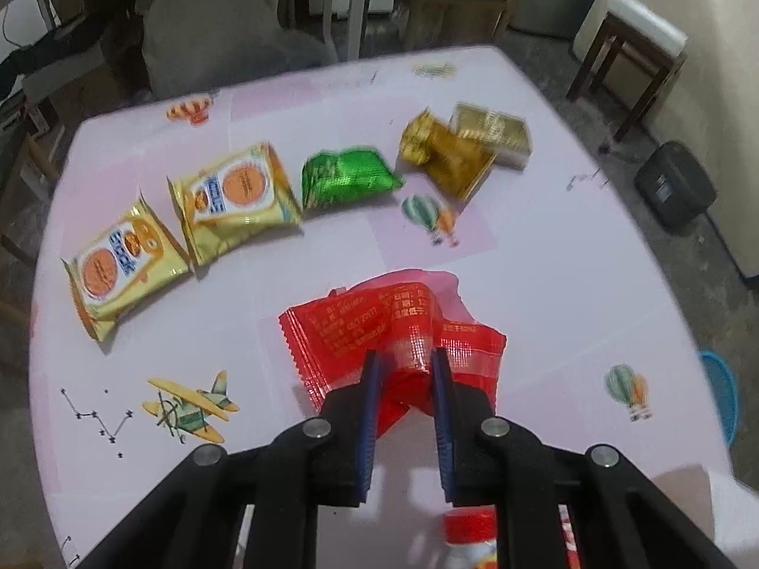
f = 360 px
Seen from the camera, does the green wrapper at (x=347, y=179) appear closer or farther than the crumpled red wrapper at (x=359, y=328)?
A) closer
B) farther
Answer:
B)
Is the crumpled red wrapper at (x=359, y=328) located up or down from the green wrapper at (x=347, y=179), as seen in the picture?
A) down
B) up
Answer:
A)
